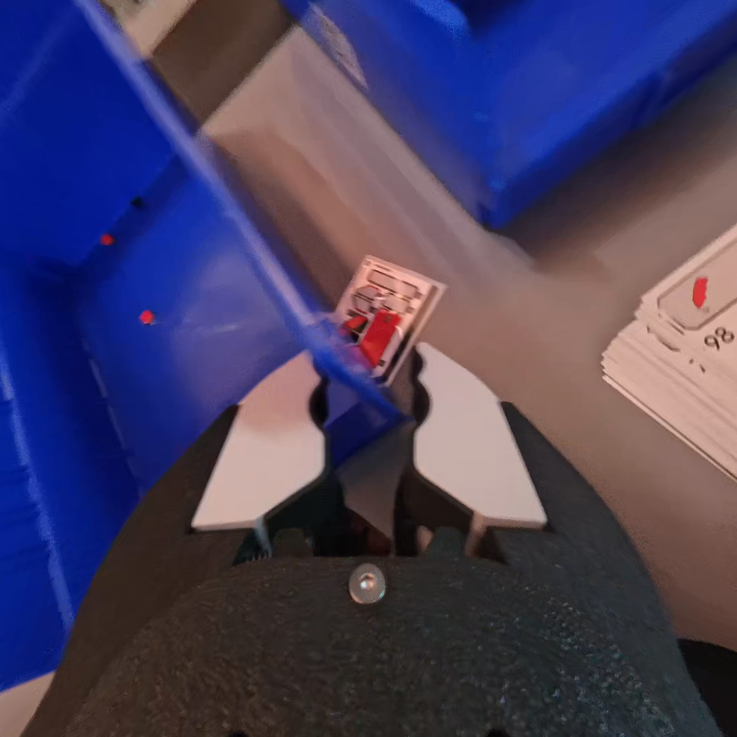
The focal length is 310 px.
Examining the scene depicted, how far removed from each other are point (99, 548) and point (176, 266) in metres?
0.189

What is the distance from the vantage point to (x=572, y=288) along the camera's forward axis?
0.149 meters

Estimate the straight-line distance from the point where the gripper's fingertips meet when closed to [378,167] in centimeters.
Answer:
12.8

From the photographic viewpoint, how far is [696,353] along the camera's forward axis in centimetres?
12.8

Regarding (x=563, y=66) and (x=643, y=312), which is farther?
(x=563, y=66)

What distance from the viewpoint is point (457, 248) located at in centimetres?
17.0

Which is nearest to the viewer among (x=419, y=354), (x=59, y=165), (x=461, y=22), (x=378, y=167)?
(x=461, y=22)

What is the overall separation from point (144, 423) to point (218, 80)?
0.924 ft

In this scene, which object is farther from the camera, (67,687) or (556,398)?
(556,398)

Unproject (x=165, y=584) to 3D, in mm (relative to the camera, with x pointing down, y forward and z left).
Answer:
(37, 54, 35)

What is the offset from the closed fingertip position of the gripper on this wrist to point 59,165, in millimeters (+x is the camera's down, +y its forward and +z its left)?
(-133, 70, 215)

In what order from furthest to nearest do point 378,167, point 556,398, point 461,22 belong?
point 378,167
point 556,398
point 461,22

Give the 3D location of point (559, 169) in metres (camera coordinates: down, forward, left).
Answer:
(-0.079, 0.122, -0.075)

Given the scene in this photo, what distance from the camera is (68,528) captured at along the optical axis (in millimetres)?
174

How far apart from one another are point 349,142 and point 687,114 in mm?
175

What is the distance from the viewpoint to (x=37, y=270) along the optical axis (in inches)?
10.04

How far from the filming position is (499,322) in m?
0.158

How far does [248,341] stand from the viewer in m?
0.204

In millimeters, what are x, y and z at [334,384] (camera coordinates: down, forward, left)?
(9, 174, 19)

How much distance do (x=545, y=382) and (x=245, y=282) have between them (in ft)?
0.627

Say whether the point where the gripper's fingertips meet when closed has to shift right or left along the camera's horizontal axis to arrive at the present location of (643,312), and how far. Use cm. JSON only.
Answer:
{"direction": "right", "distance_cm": 12.1}

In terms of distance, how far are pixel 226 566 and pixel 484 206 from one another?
15.3 cm

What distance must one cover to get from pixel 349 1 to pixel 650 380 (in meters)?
0.201

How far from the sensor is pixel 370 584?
52 millimetres

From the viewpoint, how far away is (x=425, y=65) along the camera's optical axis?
0.335 feet

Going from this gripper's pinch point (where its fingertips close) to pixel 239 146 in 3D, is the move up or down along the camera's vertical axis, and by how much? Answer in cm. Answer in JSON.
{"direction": "up", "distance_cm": 16.1}

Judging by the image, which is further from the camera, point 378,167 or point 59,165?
point 59,165
